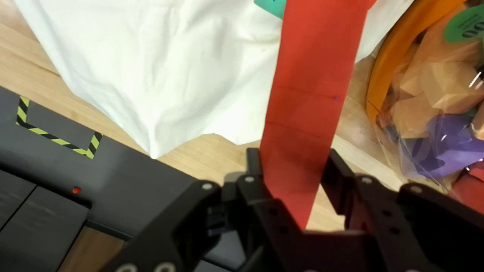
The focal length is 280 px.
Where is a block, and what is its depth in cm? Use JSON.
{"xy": [452, 86], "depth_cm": 23.1}
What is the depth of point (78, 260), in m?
2.045
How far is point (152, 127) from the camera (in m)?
0.300
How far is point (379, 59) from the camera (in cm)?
30.3
